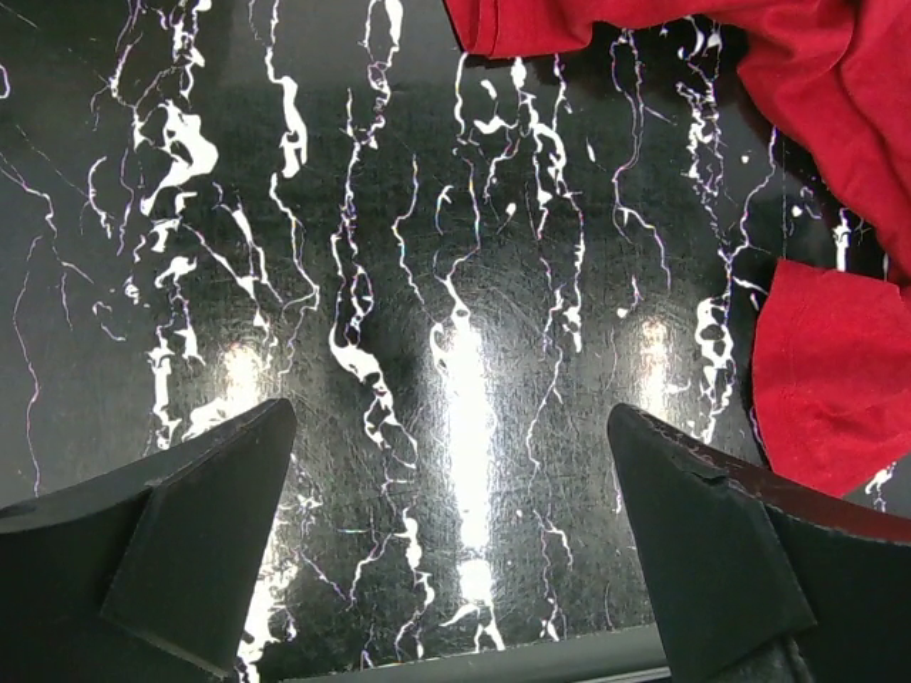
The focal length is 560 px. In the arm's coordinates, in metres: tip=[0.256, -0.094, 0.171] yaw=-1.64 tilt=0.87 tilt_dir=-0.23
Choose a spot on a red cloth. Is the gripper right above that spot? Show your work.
Red cloth: pixel (823, 70)
Spot straight below the gripper: (397, 378)
Offset right in the picture: about 0.244 m
Offset up in the picture: about 0.183 m
Picture right, in the arm's axes = (cos(yaw), sin(yaw)) = (cos(-1.64), sin(-1.64)) = (-0.069, -0.998)
Picture up, in the arm's axes = (-sin(yaw), cos(yaw)) = (0.998, -0.069)
Move = offset right * picture right + offset up * picture up = 0.244 * (-0.069, -0.998) + 0.183 * (0.998, -0.069) = (0.166, -0.256) m
Target = tip + move = (0.256, -0.094) + (0.166, -0.256) = (0.422, -0.350) m
Distance to move = sqrt(0.166^2 + (-0.256)^2) = 0.305 m
Lined up (within 0.02 m)? 0.305 >= 0.02, so no
